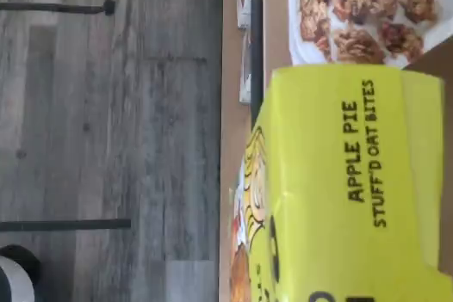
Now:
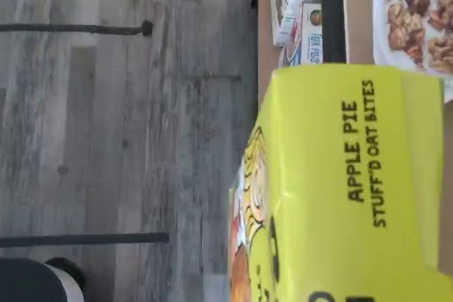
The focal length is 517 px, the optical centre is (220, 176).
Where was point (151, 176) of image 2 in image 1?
[112, 161]
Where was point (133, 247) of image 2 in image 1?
[94, 233]
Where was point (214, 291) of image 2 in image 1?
[176, 277]
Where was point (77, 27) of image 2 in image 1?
[36, 5]
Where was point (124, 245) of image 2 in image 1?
[84, 231]
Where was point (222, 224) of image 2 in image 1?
[185, 210]
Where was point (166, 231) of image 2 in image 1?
[128, 217]
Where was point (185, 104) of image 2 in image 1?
[148, 87]
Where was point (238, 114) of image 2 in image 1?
[203, 97]
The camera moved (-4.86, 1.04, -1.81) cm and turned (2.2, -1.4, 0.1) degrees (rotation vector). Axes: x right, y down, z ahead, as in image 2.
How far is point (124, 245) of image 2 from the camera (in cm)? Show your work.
Match in image 1: (84, 231)
Lens distortion: small
With the camera's turn undone = (84, 231) rotated by (-2.2, 1.4, -0.1) degrees = (97, 251)
Disparity in x = 97 − 124 = -27 px
Pixels from centre = 97 − 220 = -123 px
Depth = (focal length × move right − pixels from centre × move ahead) / disparity = (517 × (-4.86) − (-123) × (-1.81)) / (-27) = (-2512.62 − 222.63) / (-27) = -2735.25 / (-27) = 101.3 cm
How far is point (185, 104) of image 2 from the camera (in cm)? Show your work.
Match in image 1: (148, 87)
Lens distortion: small
With the camera's turn undone = (148, 87) rotated by (-2.2, 1.4, -0.1) degrees = (161, 108)
Disparity in x = 161 − 185 = -24 px
Pixels from centre = 161 − 220 = -59 px
Depth = (focal length × move right − pixels from centre × move ahead) / disparity = (517 × (-4.86) − (-59) × (-1.81)) / (-24) = (-2512.62 − 106.79) / (-24) = -2619.41 / (-24) = 109.1 cm
